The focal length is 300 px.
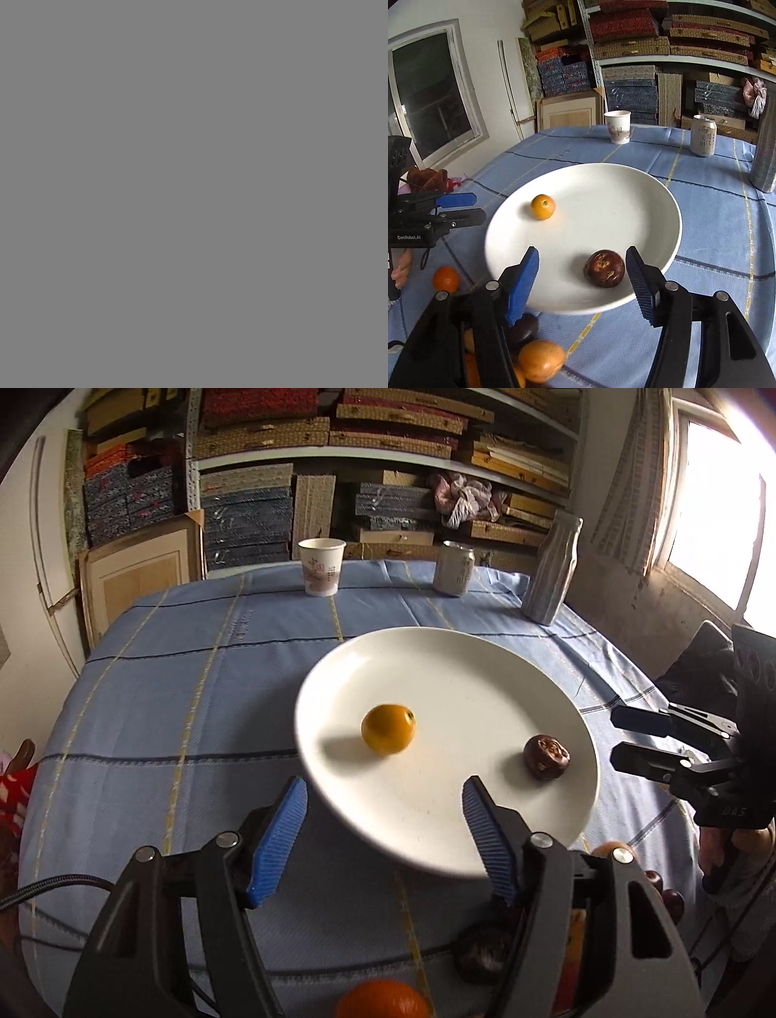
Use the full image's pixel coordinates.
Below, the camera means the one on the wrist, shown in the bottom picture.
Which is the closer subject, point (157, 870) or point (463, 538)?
point (157, 870)

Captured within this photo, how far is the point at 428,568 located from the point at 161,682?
517 mm

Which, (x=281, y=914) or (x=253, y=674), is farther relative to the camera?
(x=253, y=674)

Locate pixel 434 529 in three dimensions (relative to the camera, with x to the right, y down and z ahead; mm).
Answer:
(240, -838, 1207)

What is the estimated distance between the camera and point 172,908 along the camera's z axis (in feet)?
0.17

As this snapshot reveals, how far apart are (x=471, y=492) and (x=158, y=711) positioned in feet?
4.69

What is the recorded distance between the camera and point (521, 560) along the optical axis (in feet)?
4.33

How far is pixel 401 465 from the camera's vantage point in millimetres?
1043

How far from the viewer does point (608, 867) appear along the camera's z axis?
5.8 centimetres

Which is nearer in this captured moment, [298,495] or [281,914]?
[281,914]

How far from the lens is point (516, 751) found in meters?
0.24

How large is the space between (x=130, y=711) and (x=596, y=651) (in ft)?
2.21

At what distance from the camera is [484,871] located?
0.14 m

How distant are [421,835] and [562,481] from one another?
1830 mm

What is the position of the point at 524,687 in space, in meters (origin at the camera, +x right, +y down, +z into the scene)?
(0.151, -0.021, 0.292)

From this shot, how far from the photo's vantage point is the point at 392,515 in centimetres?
111.1

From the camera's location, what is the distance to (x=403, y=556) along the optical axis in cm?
125.1
